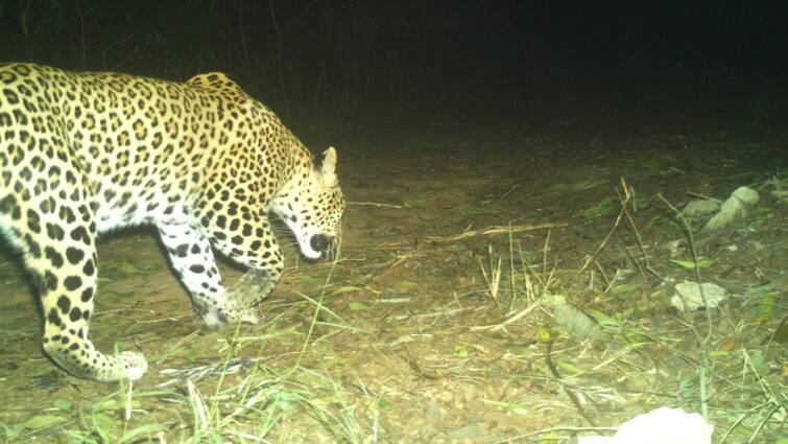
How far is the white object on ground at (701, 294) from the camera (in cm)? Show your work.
Edges: (670, 297), (727, 296)
Actual size ~ 33.5 cm
Apparent size = sqrt((727 - 670)**2 + (297 - 296)**2) = 57 px
Focal length ~ 760 px
Distance = focal length * actual size / apparent size = 760 * 33.5 / 57 = 446.7 cm
